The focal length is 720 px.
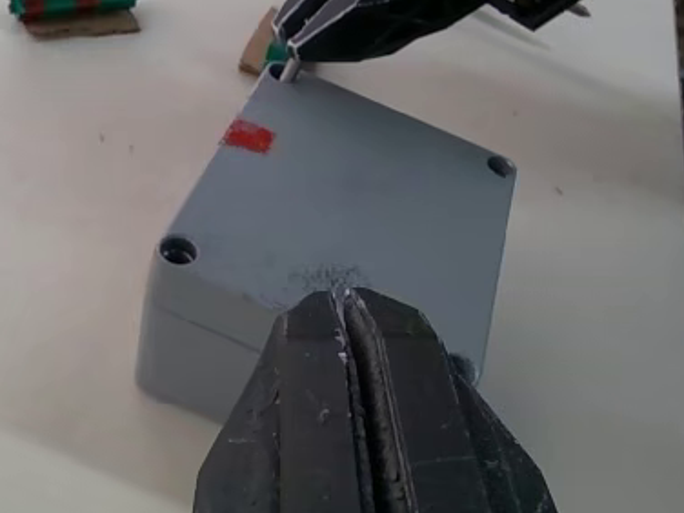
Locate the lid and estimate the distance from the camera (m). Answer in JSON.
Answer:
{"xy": [355, 215], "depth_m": 0.172}

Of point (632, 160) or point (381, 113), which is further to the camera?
point (632, 160)

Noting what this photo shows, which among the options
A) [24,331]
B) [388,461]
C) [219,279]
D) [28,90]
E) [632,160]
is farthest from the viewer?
[632,160]

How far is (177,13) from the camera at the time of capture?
0.939 ft

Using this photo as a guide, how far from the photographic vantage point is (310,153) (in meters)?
0.180

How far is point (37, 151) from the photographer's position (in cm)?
22.3

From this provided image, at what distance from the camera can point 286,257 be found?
0.520ft

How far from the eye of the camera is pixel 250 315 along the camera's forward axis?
5.96 inches

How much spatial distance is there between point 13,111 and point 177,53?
69 millimetres

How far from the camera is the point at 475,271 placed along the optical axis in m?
0.172

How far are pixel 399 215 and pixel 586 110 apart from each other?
0.196 meters

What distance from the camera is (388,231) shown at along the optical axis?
17.2 cm

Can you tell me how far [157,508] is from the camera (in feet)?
0.556

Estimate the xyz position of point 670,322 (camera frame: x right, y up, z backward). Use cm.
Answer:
(11.7, -2.4, -26.7)

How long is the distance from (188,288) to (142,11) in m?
0.174

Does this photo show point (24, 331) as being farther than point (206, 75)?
No

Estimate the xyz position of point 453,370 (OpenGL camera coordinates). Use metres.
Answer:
(0.011, -0.012, -0.076)

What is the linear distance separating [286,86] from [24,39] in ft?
0.400
